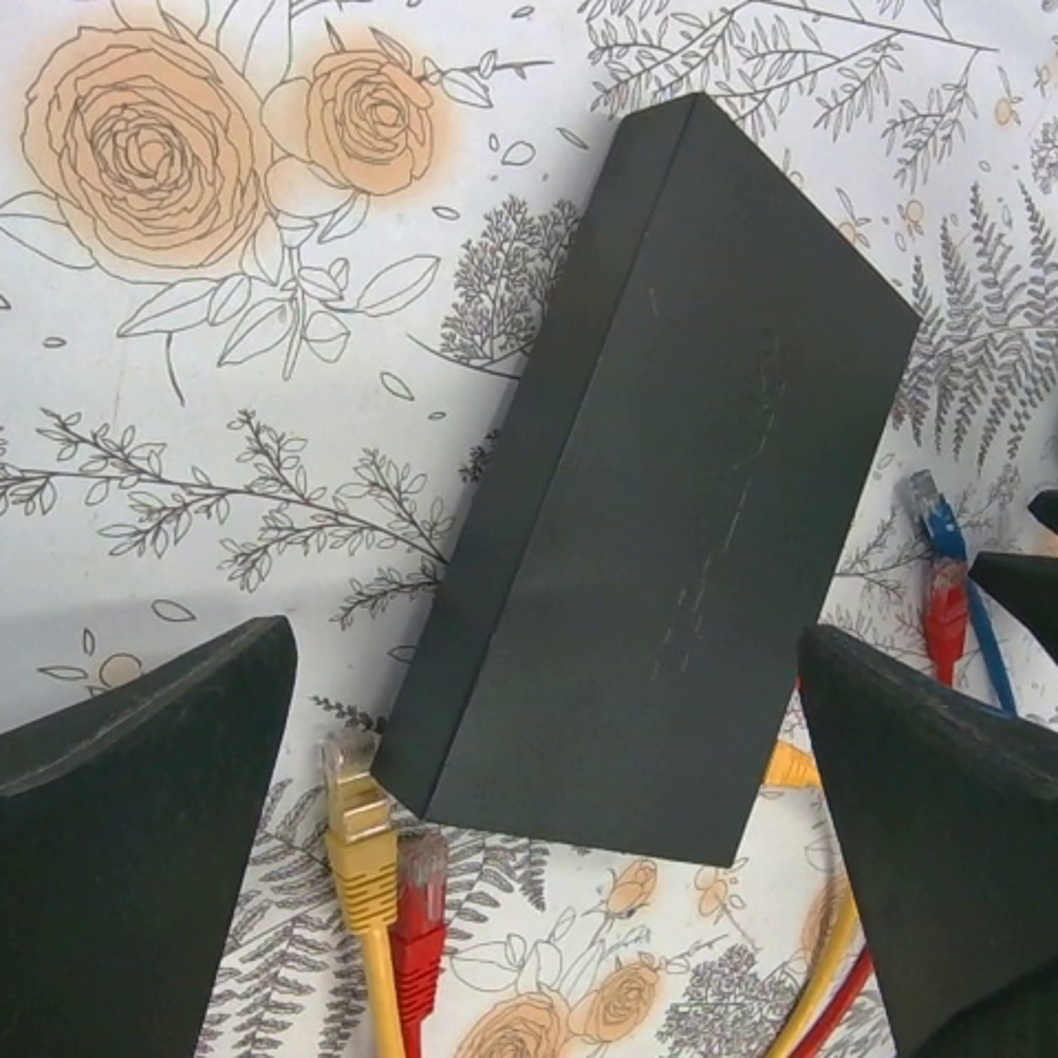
* **approx. length of the box:** 15.5 centimetres
* **depth reading for the yellow plug at (x=360, y=838):** 18.4 centimetres
* **the red plug at (x=419, y=935) range from camera:** 20.1 centimetres
